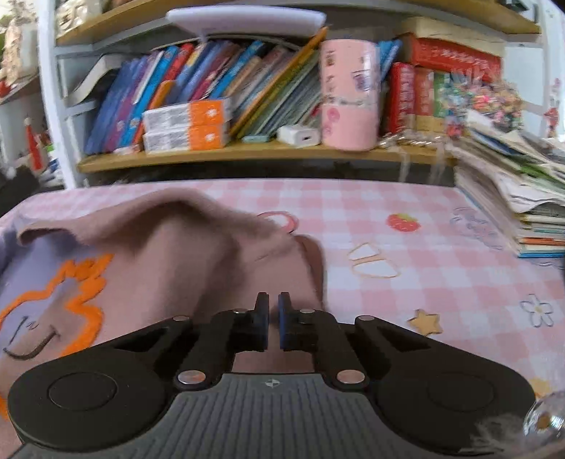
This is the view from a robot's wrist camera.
From where this photo was taken, how far away is the pink cup seen at (348, 98)? [cm]
Approximately 33.3 cm.

What is the depth value of the spot at (259, 151)? [cm]
It's roughly 40.3 cm from the lens.

From the camera, how far is the spot at (334, 114)? [cm]
The depth is 35.3 cm.

